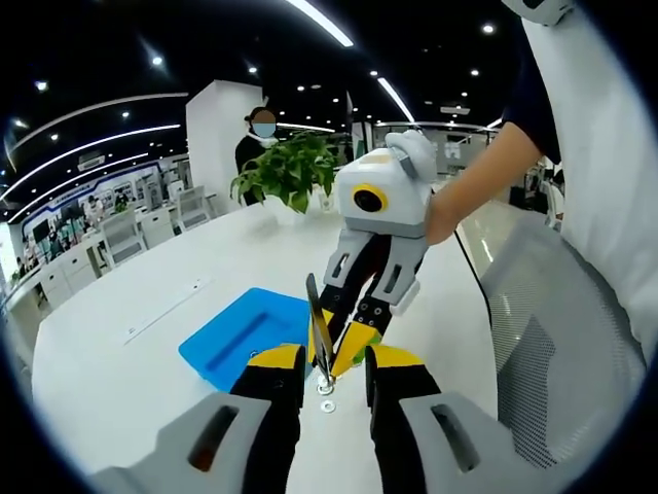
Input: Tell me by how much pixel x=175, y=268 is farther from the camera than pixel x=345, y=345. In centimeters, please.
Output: 39 centimeters
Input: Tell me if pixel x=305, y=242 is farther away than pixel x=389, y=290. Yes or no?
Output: yes
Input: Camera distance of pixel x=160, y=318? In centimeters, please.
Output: 32 centimeters
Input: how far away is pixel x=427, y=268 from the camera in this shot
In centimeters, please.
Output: 44 centimeters
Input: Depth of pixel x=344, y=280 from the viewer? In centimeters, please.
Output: 18 centimeters
